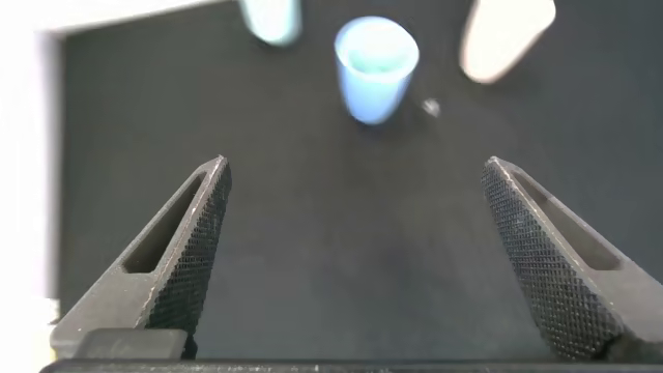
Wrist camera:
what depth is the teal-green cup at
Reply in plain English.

The teal-green cup appears at a camera distance of 43.7 centimetres.

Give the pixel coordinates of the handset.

I can't find the handset in this picture.

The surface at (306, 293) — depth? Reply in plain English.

The surface at (306, 293) lies at roughly 35.5 centimetres from the camera.

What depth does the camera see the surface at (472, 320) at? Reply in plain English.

Relative to the camera, the surface at (472, 320) sits at a depth of 34.1 centimetres.

